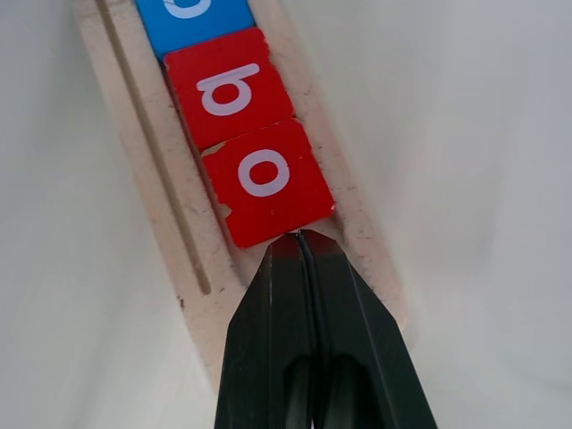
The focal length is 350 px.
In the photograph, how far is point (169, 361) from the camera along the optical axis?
0.106m

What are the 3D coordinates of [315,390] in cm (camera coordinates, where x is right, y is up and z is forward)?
(0.6, -3.1, 6.2)

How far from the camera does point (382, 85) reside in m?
0.119

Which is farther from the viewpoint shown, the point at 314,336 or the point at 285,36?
the point at 285,36

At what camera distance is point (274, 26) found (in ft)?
0.382

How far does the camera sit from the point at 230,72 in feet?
0.360

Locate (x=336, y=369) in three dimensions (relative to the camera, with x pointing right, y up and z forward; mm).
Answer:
(9, -26, 59)

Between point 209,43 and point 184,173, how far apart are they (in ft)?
0.140

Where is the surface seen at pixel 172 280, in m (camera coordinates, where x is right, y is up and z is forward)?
(-0.032, -0.020, 0.106)

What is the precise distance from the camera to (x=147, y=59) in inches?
4.55

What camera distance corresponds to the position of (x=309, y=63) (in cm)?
11.7

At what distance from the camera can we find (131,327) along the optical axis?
0.107 meters

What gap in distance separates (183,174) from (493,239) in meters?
0.101

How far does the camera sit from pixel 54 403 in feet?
0.347

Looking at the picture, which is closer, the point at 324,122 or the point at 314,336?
the point at 314,336

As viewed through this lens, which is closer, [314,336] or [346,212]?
[314,336]

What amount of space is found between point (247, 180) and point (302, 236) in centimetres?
2.3

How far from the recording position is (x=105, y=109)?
117mm

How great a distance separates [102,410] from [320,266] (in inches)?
3.32

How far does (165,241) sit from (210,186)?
0.86 inches

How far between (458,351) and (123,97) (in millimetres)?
133
